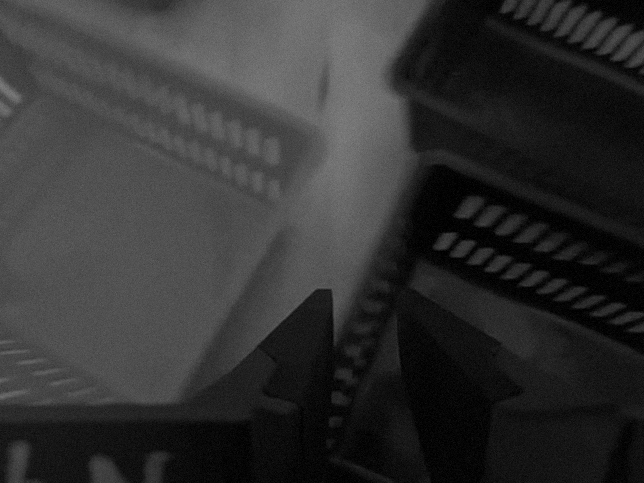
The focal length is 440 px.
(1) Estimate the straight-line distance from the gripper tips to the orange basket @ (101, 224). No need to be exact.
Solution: 13 centimetres
